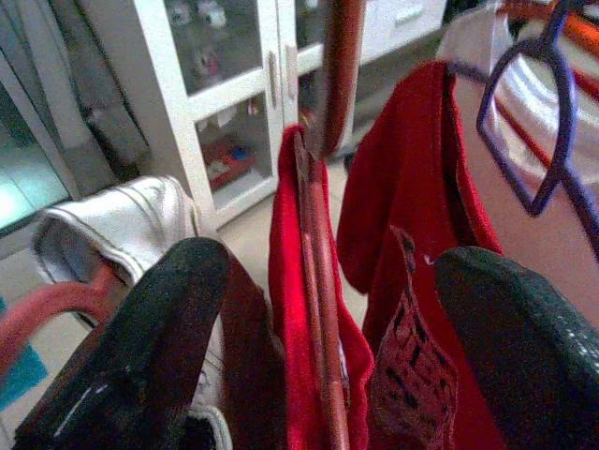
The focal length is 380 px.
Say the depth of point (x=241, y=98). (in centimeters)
Around 89.2 cm
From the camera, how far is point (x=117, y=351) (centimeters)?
Around 6.1 cm
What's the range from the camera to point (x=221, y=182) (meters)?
Around 1.121 m
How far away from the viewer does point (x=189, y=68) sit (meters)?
Around 0.822 m
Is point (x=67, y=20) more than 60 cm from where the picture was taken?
Yes
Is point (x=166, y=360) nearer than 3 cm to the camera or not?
No
